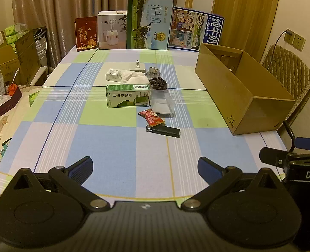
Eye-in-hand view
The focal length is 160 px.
Q: how far is the white charger @ (137, 66) from the dark scrunchie @ (158, 83) in real life
A: roughly 0.123 m
Q: How far does the red snack packet @ (154, 117) sit from the white cloth @ (133, 77)?
A: roughly 0.145 m
Q: Estimate depth: the white cloth @ (133, 77).
A: roughly 0.445 m
Q: is point (105, 9) behind the black lighter @ (162, 131) depth-wise
(yes/no)
A: yes
